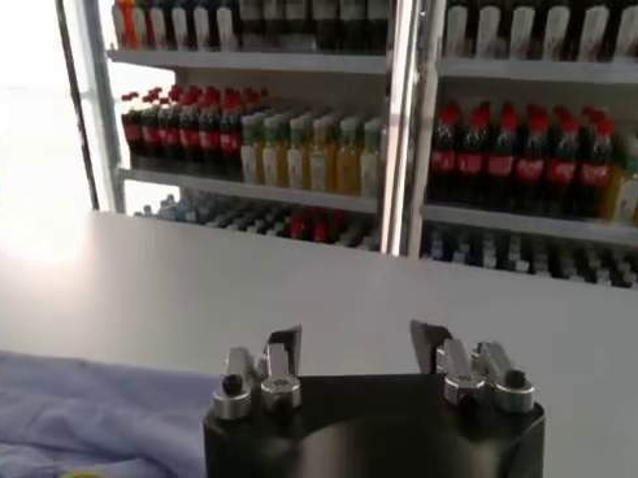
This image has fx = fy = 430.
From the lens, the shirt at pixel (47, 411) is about 34.8 centimetres away.
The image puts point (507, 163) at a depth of 101.0 centimetres.
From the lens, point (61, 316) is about 48.0 centimetres away.
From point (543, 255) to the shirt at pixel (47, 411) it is 117.9 centimetres.
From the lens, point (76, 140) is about 221.0 centimetres away.
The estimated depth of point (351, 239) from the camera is 128.7 centimetres.
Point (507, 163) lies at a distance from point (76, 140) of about 208.0 centimetres.
